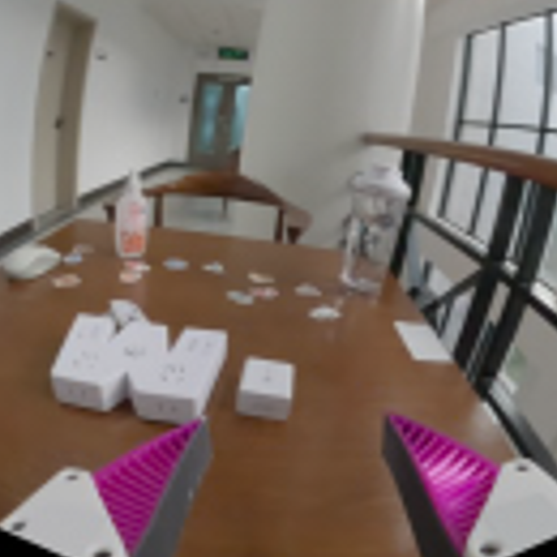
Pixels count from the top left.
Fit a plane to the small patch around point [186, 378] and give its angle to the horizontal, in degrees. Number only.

1

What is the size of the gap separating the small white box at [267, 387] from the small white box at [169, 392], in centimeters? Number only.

1.9

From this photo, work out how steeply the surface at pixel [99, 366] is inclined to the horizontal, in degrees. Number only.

1

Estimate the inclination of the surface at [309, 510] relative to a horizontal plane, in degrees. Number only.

0

